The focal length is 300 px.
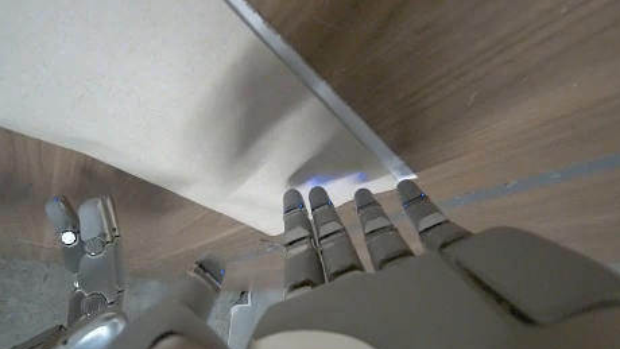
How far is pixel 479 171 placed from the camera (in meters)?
0.200

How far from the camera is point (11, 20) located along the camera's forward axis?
0.387 feet

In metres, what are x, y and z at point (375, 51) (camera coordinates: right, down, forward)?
(0.026, -0.044, 0.125)

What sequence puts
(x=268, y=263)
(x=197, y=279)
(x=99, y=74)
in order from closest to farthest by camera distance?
(x=197, y=279)
(x=99, y=74)
(x=268, y=263)

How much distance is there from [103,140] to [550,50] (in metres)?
0.234

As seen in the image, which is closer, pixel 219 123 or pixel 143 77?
pixel 143 77

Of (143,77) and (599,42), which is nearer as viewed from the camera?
(599,42)

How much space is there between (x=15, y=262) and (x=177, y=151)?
816mm

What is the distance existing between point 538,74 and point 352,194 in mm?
132

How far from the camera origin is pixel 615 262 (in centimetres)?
34.2

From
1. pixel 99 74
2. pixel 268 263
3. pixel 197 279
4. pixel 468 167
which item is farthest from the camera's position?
pixel 268 263

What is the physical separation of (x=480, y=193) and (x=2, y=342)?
981 mm

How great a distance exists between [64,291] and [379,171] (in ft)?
2.947

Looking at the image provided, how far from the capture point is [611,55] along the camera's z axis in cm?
12.1

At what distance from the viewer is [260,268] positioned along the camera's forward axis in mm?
542

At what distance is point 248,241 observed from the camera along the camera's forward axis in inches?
15.30

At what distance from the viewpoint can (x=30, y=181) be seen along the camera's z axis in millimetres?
260

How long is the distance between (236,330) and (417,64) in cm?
97.6

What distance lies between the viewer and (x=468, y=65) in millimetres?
128

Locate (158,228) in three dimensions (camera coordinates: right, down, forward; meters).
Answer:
(-0.190, 0.063, 0.363)

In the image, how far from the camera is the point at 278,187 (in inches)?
9.16

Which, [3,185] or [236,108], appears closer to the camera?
[236,108]

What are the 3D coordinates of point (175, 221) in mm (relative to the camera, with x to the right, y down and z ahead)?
(-154, 50, 333)
